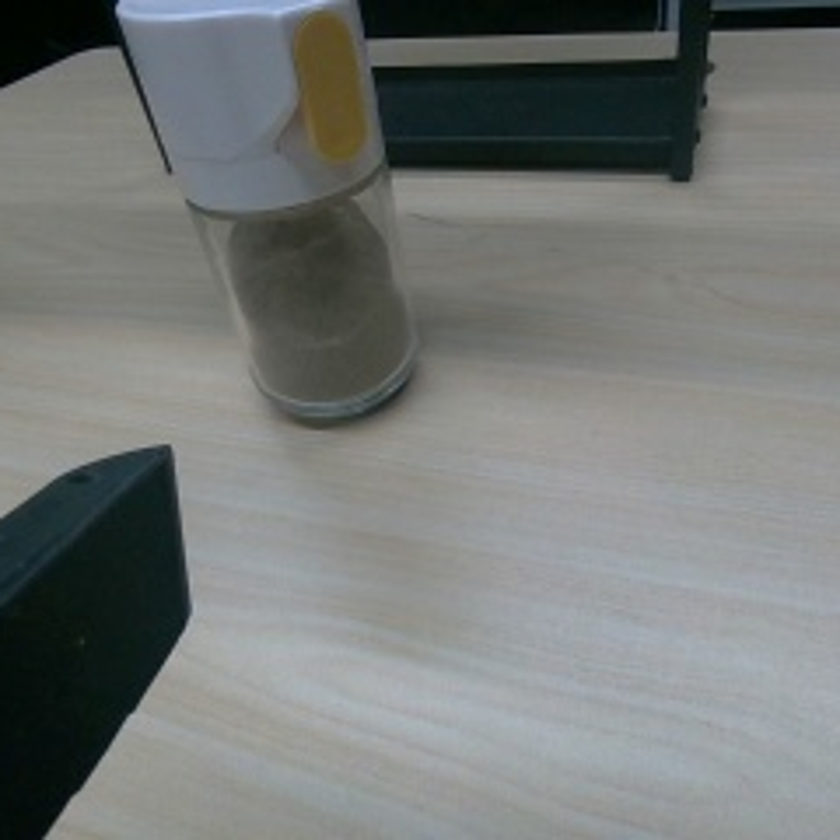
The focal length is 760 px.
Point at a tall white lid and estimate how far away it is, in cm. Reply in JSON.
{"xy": [250, 64], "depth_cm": 17.2}
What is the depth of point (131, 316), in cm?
31.1
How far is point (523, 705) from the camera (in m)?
0.17
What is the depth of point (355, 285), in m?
0.22
